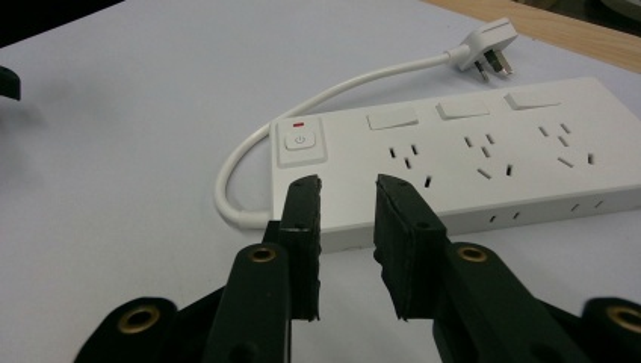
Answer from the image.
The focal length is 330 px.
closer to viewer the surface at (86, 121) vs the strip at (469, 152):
The strip at (469, 152).
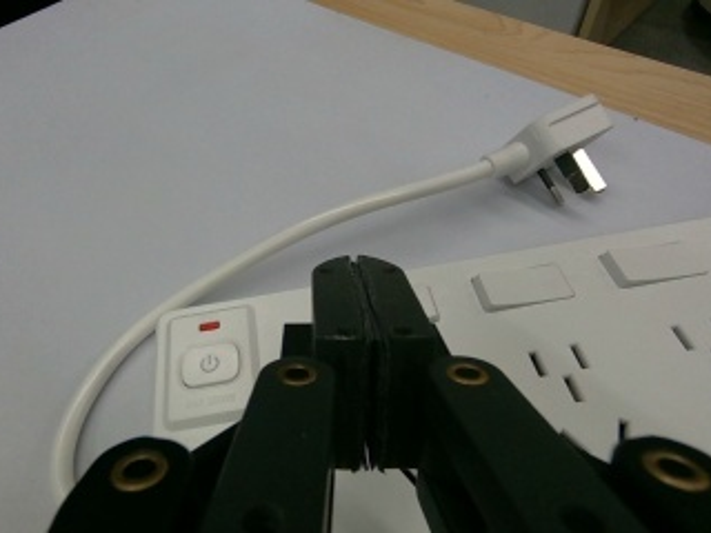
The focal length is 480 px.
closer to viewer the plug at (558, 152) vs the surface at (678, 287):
The surface at (678, 287).
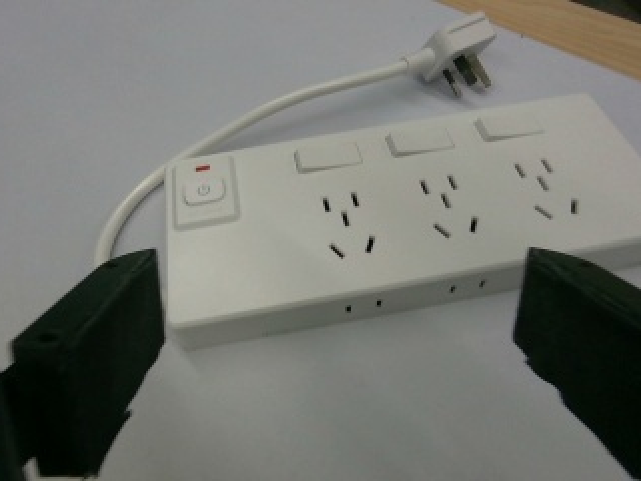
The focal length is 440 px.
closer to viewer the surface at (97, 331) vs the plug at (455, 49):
The surface at (97, 331).
